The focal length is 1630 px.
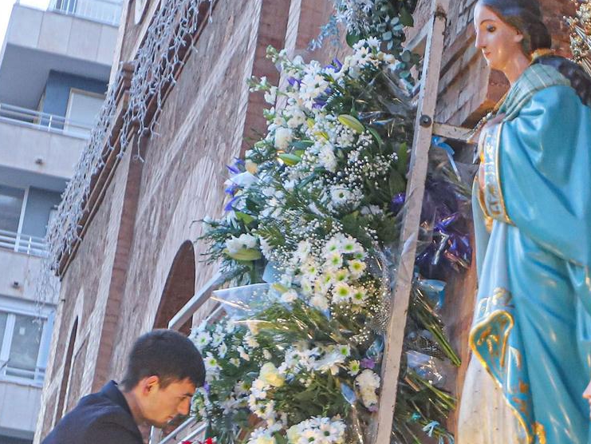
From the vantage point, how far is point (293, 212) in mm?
6448

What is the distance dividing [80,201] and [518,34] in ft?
46.6

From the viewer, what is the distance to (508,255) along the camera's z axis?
495cm

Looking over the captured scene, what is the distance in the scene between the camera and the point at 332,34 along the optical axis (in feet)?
26.9

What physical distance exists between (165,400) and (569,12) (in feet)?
8.23

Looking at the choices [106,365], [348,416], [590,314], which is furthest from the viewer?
[106,365]

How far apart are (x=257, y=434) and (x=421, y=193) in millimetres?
1067

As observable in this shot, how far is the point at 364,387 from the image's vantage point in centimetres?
589

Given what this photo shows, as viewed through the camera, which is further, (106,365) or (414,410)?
(106,365)

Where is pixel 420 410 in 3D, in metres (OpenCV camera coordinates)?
(0.48, 0.72, 6.22)

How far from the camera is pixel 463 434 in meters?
5.13

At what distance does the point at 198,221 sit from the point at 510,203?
5.37 metres

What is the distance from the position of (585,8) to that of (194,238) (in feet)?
18.4

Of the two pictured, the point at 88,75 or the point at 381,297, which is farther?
the point at 88,75

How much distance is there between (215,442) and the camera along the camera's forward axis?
667 cm

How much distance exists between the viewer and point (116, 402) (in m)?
6.26

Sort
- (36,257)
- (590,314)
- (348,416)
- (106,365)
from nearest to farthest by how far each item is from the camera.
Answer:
(590,314) < (348,416) < (106,365) < (36,257)

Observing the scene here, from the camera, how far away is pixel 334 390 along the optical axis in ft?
19.5

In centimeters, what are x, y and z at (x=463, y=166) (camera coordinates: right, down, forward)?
(70, -23, 673)

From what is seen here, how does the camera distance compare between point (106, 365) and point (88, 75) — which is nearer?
point (106, 365)

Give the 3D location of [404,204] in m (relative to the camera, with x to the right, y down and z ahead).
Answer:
(0.42, -0.07, 6.24)

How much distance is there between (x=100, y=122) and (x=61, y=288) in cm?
354

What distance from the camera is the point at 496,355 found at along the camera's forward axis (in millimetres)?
4836
